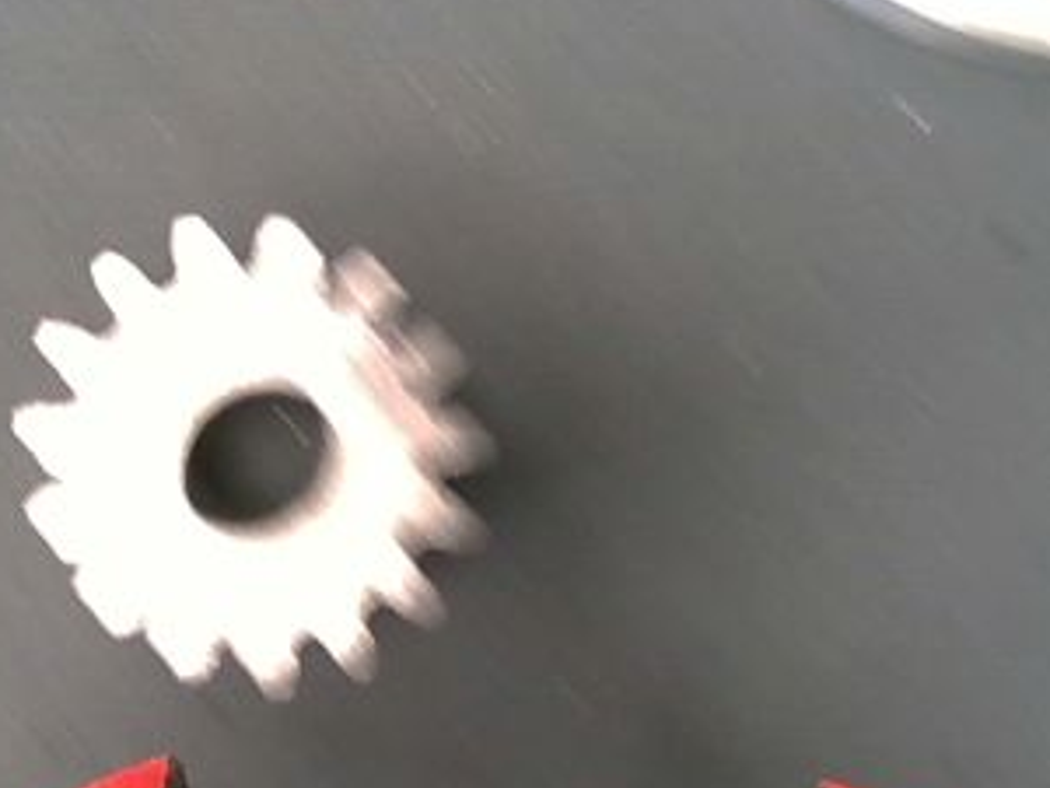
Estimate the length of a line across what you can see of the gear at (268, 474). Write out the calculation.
Actual size ~ 4.1 cm
Endpoints: (96, 259), (374, 606)
Size in pixels = sqrt((374 - 96)**2 + (606 - 259)**2) = 445 px
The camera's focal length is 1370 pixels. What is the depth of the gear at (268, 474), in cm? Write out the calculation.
Depth = focal length * actual size / size in pixels = 1370 * 4.1 / 445 = 12.6 cm
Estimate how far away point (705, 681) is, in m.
0.150
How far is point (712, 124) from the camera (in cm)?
14.5
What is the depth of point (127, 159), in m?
0.142
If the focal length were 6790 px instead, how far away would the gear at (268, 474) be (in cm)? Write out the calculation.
Depth = focal length * actual size / size in pixels = 6790 * 4.1 / 445 = 62.6 cm
